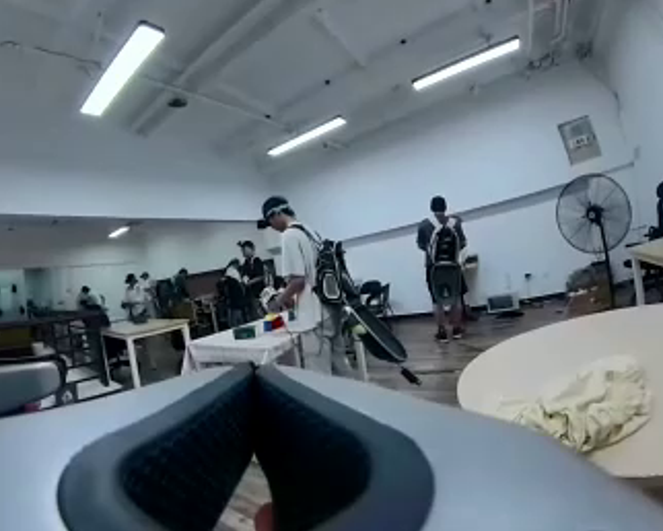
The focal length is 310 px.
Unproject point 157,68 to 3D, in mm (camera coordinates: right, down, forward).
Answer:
(-2202, -2605, 3111)

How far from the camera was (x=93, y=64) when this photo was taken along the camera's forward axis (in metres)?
1.913

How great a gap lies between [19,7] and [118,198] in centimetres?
295.3

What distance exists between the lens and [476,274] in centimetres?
557.7

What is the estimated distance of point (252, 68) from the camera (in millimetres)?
3628

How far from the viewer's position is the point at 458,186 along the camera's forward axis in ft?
17.914

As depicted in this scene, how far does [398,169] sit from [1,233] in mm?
7973

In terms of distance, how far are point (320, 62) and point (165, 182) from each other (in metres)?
3.219

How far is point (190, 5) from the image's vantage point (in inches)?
92.10

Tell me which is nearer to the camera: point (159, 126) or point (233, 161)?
point (159, 126)

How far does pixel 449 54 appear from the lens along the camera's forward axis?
13.528 ft

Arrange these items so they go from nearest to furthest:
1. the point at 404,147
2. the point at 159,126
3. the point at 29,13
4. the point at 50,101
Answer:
the point at 29,13 → the point at 50,101 → the point at 159,126 → the point at 404,147

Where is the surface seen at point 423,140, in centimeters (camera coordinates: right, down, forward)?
(178.5, -224.6, 556.9)

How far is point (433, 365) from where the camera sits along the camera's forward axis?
3.642 meters

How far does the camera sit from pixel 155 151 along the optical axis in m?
4.468

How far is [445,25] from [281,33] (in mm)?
2303

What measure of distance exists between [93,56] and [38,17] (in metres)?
0.869

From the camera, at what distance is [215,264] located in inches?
292.89

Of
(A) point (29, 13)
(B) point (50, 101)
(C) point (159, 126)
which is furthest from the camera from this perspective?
(C) point (159, 126)

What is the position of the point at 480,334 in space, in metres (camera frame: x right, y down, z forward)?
(2.105, 0.983, 4.394)

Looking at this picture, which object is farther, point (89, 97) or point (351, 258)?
point (351, 258)

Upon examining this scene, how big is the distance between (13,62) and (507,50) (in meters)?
6.103

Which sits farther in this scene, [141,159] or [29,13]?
[141,159]
